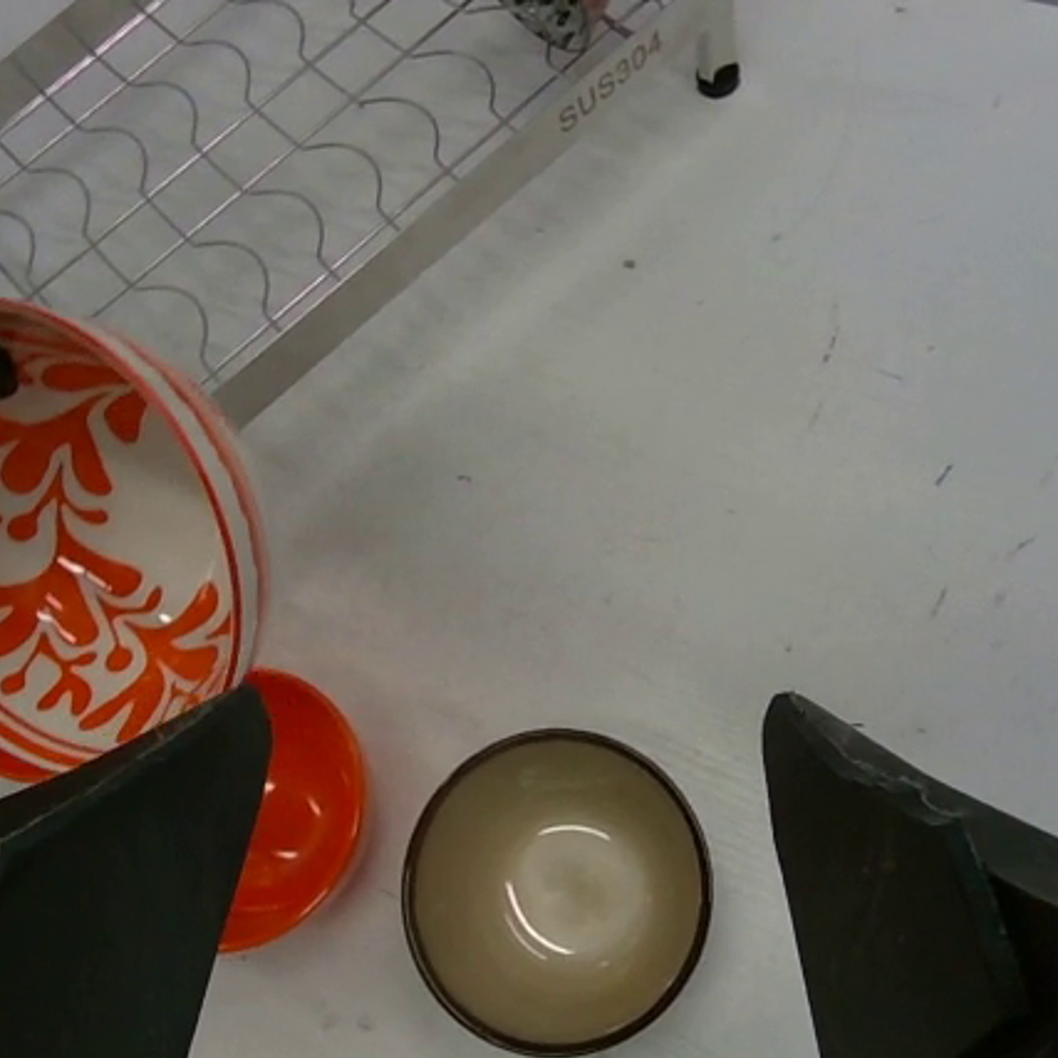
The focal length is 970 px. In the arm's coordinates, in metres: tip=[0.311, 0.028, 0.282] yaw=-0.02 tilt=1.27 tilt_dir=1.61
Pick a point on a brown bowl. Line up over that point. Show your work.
Brown bowl: at (558, 890)
Spot straight below the gripper: (657, 884)
Offset right in the image: about -0.042 m
Offset up in the image: about 0.000 m
Image right, in the arm's axes = (cos(yaw), sin(yaw)) = (cos(-0.02), sin(-0.02)) = (1.000, -0.020)
Image up, in the arm's axes = (-sin(yaw), cos(yaw)) = (0.020, 1.000)
Move = offset right * image right + offset up * image up = -0.042 * (1.000, -0.020) + 0.000 * (0.020, 1.000) = (-0.042, 0.001) m
Goal = tip + move = (0.311, 0.028) + (-0.042, 0.001) = (0.269, 0.029) m
Distance to move = sqrt((-0.042)^2 + 0.001^2) = 0.042 m
Lined up before the move (within 0.02 m)? 0.042 >= 0.02, so no
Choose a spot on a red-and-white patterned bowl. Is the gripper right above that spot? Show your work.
Red-and-white patterned bowl: at (55, 538)
Spot straight below the gripper: (657, 884)
Offset right in the image: about -0.142 m
Offset up in the image: about 0.073 m
Image right, in the arm's axes = (cos(yaw), sin(yaw)) = (cos(-0.02), sin(-0.02)) = (1.000, -0.020)
Image up, in the arm's axes = (-sin(yaw), cos(yaw)) = (0.020, 1.000)
Move = offset right * image right + offset up * image up = -0.142 * (1.000, -0.020) + 0.073 * (0.020, 1.000) = (-0.141, 0.076) m
Goal = tip + move = (0.311, 0.028) + (-0.141, 0.076) = (0.170, 0.104) m
Distance to move = sqrt((-0.141)^2 + 0.076^2) = 0.160 m
Lined up (within 0.02 m)? 0.160 >= 0.02, so no
